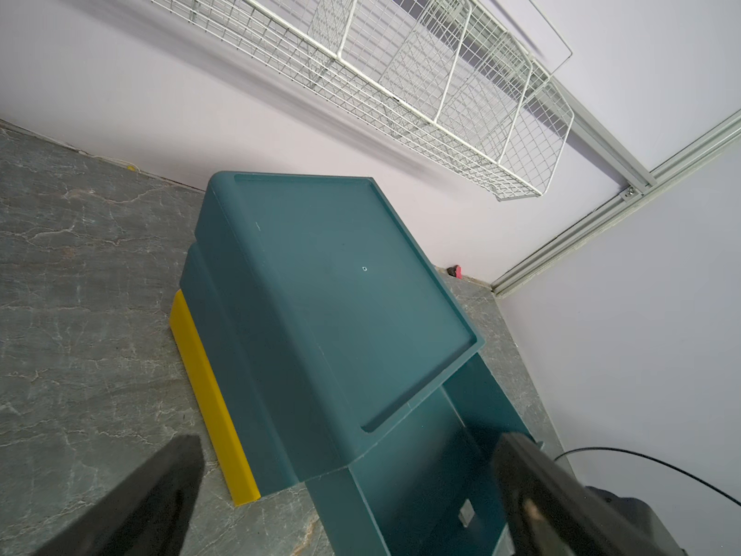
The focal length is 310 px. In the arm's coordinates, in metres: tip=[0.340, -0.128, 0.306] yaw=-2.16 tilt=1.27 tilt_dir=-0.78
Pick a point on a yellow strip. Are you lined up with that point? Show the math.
Yellow strip: pixel (220, 425)
Going straight down, the gripper lands at: (174, 539)
Error right in the picture: about 0.006 m
Error up in the picture: about 0.076 m
Picture right, in the arm's axes = (cos(yaw), sin(yaw)) = (cos(-2.16), sin(-2.16)) = (-0.556, -0.831)
Picture up, in the arm's axes = (-sin(yaw), cos(yaw)) = (0.831, -0.556)
Move = error right * picture right + error up * picture up = 0.006 * (-0.556, -0.831) + 0.076 * (0.831, -0.556) = (0.060, -0.047) m
New position = tip + move = (0.340, -0.128) + (0.060, -0.047) = (0.400, -0.175) m
Distance to move = sqrt(0.060^2 + (-0.047)^2) = 0.076 m
Lined up (within 0.02 m)? 0.076 >= 0.02, so no
